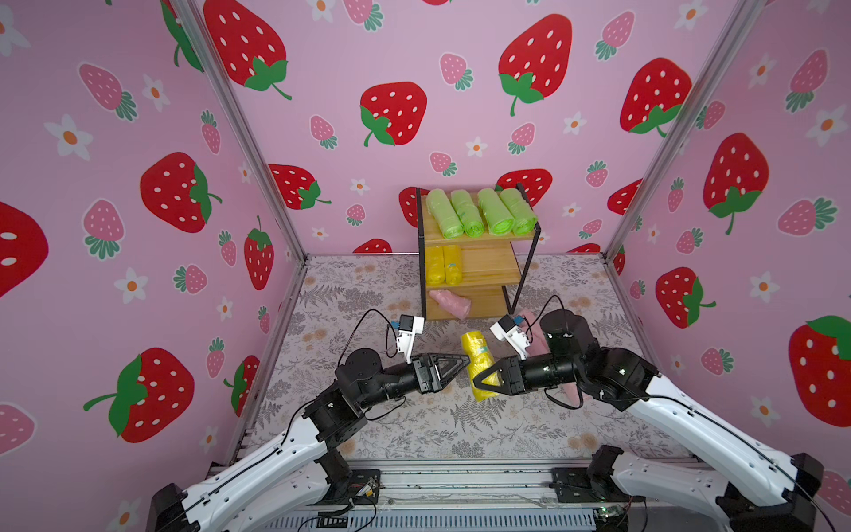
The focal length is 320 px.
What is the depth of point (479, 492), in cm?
75.1
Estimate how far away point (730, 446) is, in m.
0.417
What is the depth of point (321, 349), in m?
0.985
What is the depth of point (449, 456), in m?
0.803
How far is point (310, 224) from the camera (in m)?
1.141
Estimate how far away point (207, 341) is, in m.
0.780
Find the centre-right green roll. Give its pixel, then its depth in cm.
(523, 218), 77.2 cm
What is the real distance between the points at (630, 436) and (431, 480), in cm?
51.9
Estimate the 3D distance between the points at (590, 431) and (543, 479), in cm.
17.6
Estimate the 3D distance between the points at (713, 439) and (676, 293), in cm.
61.8
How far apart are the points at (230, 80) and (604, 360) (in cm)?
104.0
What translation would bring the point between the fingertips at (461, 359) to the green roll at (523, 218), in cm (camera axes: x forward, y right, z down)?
13.9, 15.8, -30.4
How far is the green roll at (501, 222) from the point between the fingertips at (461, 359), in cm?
35.0
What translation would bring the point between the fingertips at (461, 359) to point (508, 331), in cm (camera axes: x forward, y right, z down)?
-1.7, 8.9, -5.7
